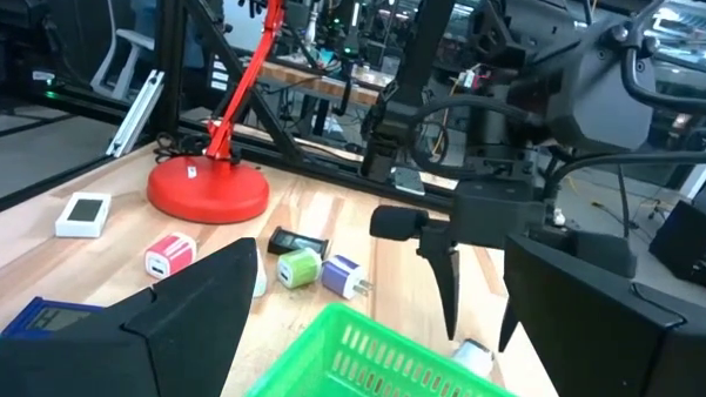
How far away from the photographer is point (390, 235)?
312mm

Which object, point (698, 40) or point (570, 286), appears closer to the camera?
point (570, 286)

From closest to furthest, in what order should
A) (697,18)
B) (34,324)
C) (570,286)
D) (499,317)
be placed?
(570,286) → (34,324) → (499,317) → (697,18)

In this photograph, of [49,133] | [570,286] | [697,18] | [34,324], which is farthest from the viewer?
[697,18]

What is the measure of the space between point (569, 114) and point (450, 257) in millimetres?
136

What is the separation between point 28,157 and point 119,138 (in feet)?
6.466

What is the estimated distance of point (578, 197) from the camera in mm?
3833

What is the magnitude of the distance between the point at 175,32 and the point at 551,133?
0.549 meters

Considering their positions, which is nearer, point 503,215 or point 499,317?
point 503,215

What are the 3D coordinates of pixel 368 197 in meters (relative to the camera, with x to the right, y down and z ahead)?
(0.025, -0.001, 0.622)

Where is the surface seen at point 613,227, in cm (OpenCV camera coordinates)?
(225.3, 24.8, 327.9)

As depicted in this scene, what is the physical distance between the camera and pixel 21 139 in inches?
84.47

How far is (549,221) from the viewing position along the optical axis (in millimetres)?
273

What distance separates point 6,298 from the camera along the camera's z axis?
285 mm

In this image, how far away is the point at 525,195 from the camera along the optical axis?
0.789 ft

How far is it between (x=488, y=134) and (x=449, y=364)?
165mm

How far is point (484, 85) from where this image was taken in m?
0.303

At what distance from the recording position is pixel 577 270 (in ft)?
0.266

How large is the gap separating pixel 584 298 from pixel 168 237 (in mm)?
351

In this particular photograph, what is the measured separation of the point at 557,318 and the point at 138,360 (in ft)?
0.266

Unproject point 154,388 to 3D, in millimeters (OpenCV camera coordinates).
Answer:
(-31, 30, 61)

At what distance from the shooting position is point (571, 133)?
212 millimetres

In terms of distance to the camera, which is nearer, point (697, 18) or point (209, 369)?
point (209, 369)
